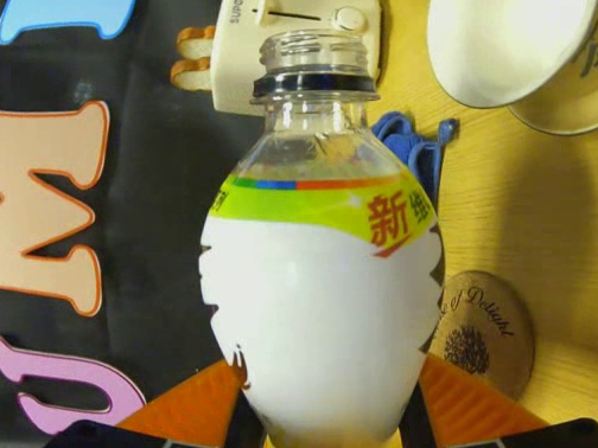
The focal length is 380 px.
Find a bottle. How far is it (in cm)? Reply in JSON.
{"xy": [319, 231], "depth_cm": 7.8}
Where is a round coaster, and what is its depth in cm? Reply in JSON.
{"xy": [483, 336], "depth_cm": 18.4}
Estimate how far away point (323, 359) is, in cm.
7.8
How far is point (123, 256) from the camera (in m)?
0.577
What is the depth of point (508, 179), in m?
0.190
